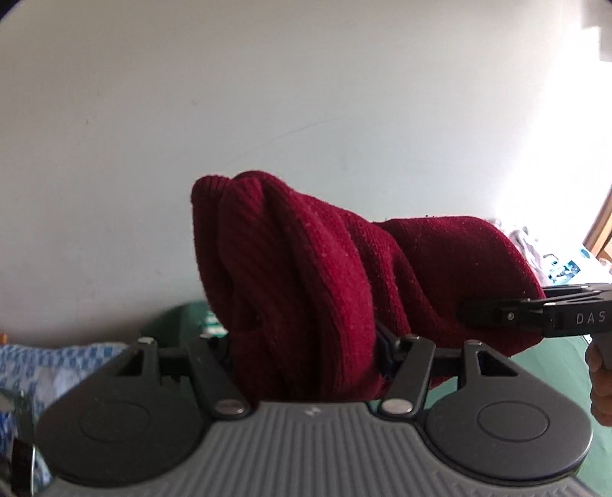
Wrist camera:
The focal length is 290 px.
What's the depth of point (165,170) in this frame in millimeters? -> Around 304 mm.
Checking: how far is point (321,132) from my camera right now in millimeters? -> Around 329 mm.
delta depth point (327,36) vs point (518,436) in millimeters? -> Around 203 mm.
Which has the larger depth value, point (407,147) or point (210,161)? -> Point (407,147).
